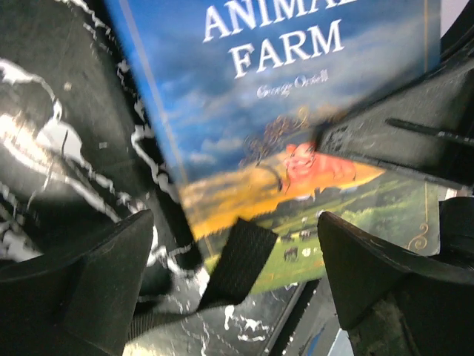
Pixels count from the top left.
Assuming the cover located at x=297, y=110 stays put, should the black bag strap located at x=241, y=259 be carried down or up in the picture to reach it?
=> Up
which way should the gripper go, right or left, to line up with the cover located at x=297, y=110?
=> Right
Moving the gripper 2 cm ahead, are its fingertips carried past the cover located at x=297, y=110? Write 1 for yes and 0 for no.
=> 0
